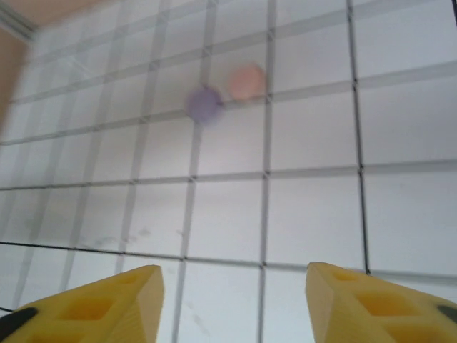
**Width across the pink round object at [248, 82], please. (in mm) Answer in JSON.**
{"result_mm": 49}

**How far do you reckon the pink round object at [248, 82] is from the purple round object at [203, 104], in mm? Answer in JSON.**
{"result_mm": 65}

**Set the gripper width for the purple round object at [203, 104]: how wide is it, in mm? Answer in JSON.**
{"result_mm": 46}

